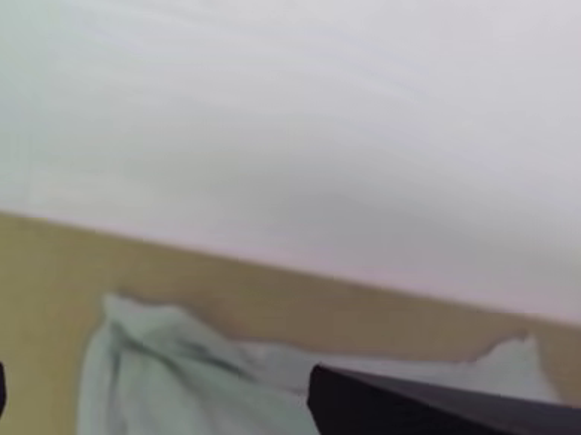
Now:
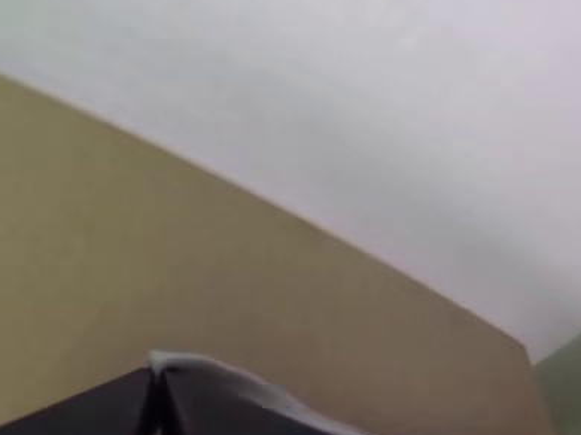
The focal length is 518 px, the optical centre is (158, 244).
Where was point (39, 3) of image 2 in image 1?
[39, 142]
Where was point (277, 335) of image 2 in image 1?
hidden
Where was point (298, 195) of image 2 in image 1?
[342, 257]
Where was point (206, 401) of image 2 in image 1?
on the gripper
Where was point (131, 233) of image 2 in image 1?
[178, 358]
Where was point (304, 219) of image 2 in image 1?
[352, 279]
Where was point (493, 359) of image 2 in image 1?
[562, 361]
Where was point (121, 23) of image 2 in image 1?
[126, 143]
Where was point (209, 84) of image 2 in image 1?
[229, 180]
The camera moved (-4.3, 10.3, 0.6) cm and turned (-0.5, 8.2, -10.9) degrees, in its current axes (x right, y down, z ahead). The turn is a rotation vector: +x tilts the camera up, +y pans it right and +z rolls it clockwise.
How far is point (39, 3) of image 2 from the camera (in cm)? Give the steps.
Match in image 1: (39, 142)
Lens distortion: too large to triangulate
Depth by eye: about 44.0 cm
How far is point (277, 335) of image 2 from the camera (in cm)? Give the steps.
Match in image 1: hidden, so can't triangulate
Depth by eye: about 45.8 cm
